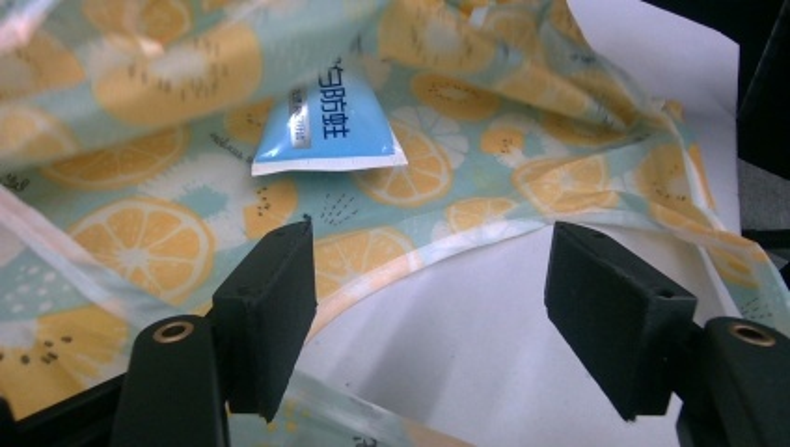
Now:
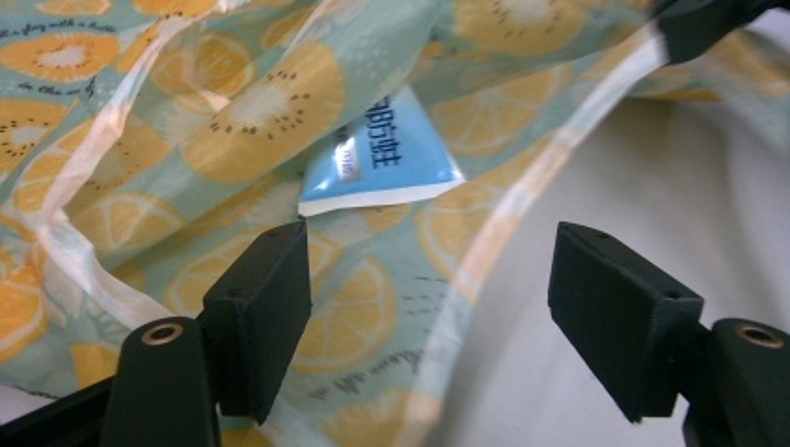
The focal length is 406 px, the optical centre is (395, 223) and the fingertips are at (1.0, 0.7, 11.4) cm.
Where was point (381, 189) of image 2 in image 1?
[330, 156]
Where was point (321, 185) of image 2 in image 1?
[274, 149]
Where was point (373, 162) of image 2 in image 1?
[324, 133]
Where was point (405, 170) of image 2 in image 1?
[352, 142]
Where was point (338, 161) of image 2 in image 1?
[292, 128]
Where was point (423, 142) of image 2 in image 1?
[370, 119]
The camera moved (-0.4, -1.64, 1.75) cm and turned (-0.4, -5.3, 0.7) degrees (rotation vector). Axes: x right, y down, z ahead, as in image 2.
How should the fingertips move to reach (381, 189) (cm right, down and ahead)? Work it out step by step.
In image 1: (330, 156)
Lens distortion: small
Corrected for the turn = (330, 156) rotated by (0.4, 5.3, -0.7) degrees = (367, 154)
Disparity in y = 154 - 189 = -35 px
Pixels from centre = 154 - 223 = -69 px
Depth = (focal length * move down - pixels from centre * move ahead) / disparity = (406 * (-1.64) - (-69) * 1.75) / (-35) = (-665.84 - (-120.75)) / (-35) = -545.09 / (-35) = 15.6 cm
Right of the camera = (x - centre x) * depth / focal length = (381 - 395) * 15.6 / 406 = -0.5 cm
Down from the camera = (y - centre y) * depth / focal length = (189 - 223) * 15.6 / 406 = -1.3 cm
Offset = (right, down, depth) - fingertips = (-0.5, -1.3, 15.6) - (1.0, 0.7, 11.4) = (-1.5, -2.0, 4.2) cm
Would the fingertips close on that exact spot? no
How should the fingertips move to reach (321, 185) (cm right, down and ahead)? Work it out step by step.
In image 1: (274, 149)
Lens distortion: small
Corrected for the turn = (274, 149) rotated by (0.4, 5.3, -0.7) degrees = (313, 149)
Disparity in y = 149 - 185 = -36 px
Pixels from centre = 149 - 223 = -74 px
Depth = (focal length * move down - pixels from centre * move ahead) / disparity = (406 * (-1.64) - (-74) * 1.75) / (-36) = (-665.84 - (-129.5)) / (-36) = -536.34 / (-36) = 14.9 cm
Right of the camera = (x - centre x) * depth / focal length = (321 - 395) * 14.9 / 406 = -2.7 cm
Down from the camera = (y - centre y) * depth / focal length = (185 - 223) * 14.9 / 406 = -1.4 cm
Offset = (right, down, depth) - fingertips = (-2.7, -1.4, 14.9) - (1.0, 0.7, 11.4) = (-3.7, -2.1, 3.5) cm
Would the fingertips close on that exact spot? no
